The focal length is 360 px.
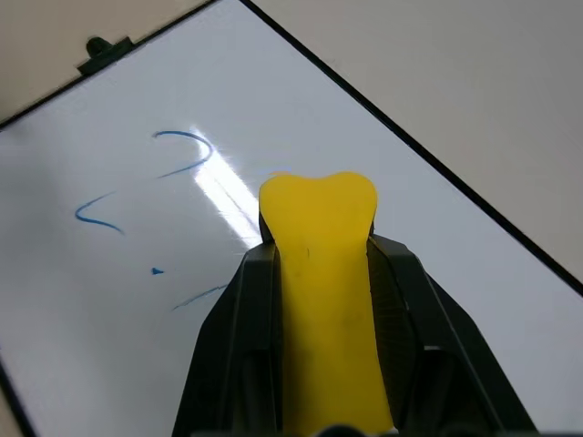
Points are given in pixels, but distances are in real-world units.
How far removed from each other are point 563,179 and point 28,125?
0.265 metres

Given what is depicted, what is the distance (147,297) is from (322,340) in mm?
94

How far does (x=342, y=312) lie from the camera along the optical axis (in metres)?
0.086

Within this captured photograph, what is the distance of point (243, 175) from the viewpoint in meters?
0.168

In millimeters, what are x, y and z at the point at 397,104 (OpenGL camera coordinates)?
(57, 59, -184)

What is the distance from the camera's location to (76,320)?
0.147 metres

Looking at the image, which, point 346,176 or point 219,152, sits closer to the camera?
point 346,176

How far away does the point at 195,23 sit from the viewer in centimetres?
20.3

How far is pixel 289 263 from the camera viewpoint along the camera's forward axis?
92 mm

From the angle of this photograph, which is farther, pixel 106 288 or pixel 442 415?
pixel 106 288

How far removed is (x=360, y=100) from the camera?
7.26 inches

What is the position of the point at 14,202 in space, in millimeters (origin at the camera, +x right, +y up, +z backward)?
(-127, 7, -165)

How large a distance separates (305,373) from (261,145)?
0.118 m

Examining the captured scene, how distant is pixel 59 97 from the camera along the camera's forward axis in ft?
0.609

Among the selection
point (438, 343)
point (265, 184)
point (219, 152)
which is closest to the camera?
point (438, 343)

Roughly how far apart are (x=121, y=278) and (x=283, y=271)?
0.094m

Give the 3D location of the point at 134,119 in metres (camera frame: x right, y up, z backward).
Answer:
(-0.077, 0.050, -0.180)

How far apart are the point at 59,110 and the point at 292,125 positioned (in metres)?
0.120

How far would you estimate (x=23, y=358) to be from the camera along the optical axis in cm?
14.2

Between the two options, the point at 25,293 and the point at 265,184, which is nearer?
the point at 265,184

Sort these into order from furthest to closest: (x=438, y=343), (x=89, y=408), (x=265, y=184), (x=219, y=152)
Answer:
(x=219, y=152)
(x=89, y=408)
(x=265, y=184)
(x=438, y=343)

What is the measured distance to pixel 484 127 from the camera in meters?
0.182

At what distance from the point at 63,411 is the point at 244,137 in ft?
0.446
